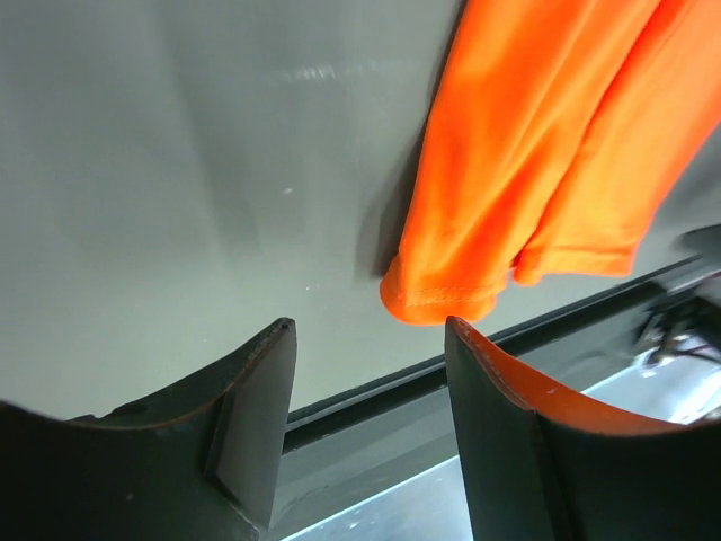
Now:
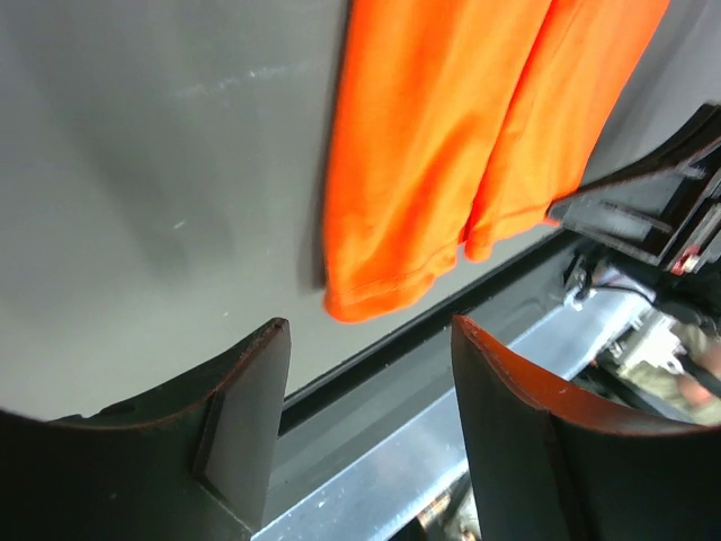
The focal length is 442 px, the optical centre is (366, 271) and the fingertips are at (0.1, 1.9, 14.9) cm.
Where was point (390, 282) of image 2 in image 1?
[456, 292]
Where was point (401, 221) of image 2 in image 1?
[479, 229]
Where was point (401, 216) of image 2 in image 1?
[480, 225]
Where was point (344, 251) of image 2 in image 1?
[420, 249]
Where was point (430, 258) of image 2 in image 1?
[498, 275]
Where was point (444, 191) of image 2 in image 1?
[524, 206]
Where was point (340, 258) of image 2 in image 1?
[415, 255]
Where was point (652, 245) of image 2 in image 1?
out of view
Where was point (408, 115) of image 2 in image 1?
[506, 121]
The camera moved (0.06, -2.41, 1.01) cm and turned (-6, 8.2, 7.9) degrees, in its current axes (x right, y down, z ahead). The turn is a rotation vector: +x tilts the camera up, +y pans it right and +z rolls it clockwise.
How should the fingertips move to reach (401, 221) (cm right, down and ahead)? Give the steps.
Match in image 1: (479, 229)
Lens distortion: small
Corrected for the turn = (479, 229) rotated by (6, -8.2, -7.9) degrees = (405, 173)
Shift in y = 173 - 221 = -48 px
Pixels from centre = 173 - 271 = -98 px
Depth = (focal length * move down - pixels from centre * move ahead) / shift = (442 * (-2.41) - (-98) * 1.01) / (-48) = (-1065.22 - (-98.98)) / (-48) = -966.24 / (-48) = 20.1 cm
Right of the camera = (x - centre x) * depth / focal length = (401 - 366) * 20.1 / 442 = 1.6 cm
Down from the camera = (y - centre y) * depth / focal length = (221 - 271) * 20.1 / 442 = -2.3 cm
From the fingertips = (right, down, depth) - fingertips = (1.6, -2.3, 20.1) - (0.1, 1.9, 14.9) = (1.5, -4.2, 5.2) cm
Would closing now pinch that exact spot? no
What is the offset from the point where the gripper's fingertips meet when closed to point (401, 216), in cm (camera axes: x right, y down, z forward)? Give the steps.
Match in image 1: (480, 225)
Lens distortion: small
Corrected for the turn = (480, 225) rotated by (6, -8.2, -7.9) degrees = (406, 168)
Shift in y = 168 - 216 = -48 px
Pixels from centre = 168 - 271 = -103 px
Depth = (focal length * move down - pixels from centre * move ahead) / shift = (442 * (-2.41) - (-103) * 1.01) / (-48) = (-1065.22 - (-104.03)) / (-48) = -961.19 / (-48) = 20.0 cm
Right of the camera = (x - centre x) * depth / focal length = (401 - 366) * 20.0 / 442 = 1.6 cm
Down from the camera = (y - centre y) * depth / focal length = (216 - 271) * 20.0 / 442 = -2.5 cm
From the fingertips = (right, down, depth) - fingertips = (1.6, -2.5, 20.0) - (0.1, 1.9, 14.9) = (1.5, -4.4, 5.1) cm
Would closing now pinch that exact spot? no
